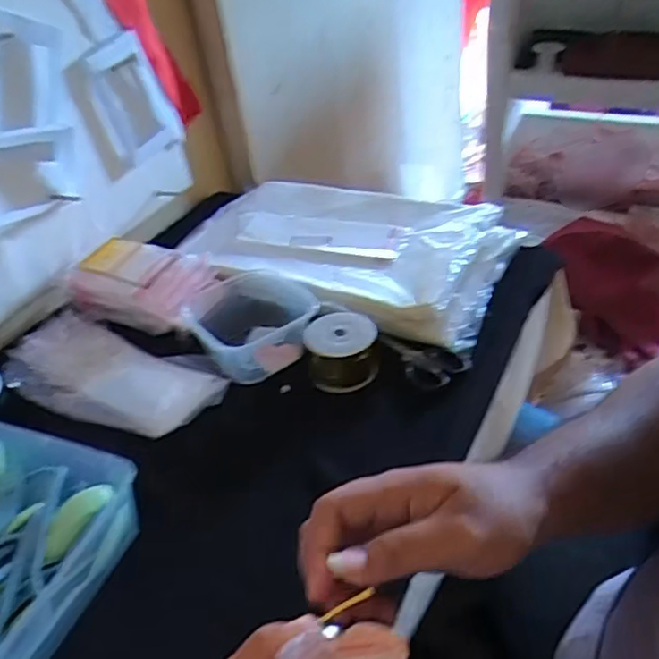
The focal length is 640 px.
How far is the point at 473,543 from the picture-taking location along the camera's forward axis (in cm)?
31.0

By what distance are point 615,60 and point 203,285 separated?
106.8 cm

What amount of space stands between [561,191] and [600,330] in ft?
1.36

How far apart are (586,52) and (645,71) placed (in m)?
0.17

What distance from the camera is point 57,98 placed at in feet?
2.35

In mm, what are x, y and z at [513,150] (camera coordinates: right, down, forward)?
(461, -448, 1617)

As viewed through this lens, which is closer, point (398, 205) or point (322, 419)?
point (322, 419)

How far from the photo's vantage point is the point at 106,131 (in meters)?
0.80

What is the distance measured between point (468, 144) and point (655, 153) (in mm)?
1189

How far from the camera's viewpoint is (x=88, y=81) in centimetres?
73.6

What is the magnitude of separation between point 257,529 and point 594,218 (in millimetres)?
1245

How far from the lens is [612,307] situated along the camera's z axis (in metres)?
1.33

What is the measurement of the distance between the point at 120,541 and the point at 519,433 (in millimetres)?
410

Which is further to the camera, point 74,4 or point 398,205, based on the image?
point 398,205

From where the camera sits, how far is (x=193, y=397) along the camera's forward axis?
649 millimetres

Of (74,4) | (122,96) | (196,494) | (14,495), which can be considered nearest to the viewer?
(14,495)

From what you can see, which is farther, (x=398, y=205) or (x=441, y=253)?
(x=398, y=205)

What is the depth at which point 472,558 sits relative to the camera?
0.31m

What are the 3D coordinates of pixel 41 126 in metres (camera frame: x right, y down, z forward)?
(-0.316, -0.223, 0.709)

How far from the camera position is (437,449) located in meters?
0.62

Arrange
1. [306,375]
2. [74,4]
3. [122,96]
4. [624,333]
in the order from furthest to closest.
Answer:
[624,333]
[122,96]
[74,4]
[306,375]

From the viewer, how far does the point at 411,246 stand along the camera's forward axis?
77.9 centimetres

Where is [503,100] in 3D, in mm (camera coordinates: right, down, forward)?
(409, -536, 1515)
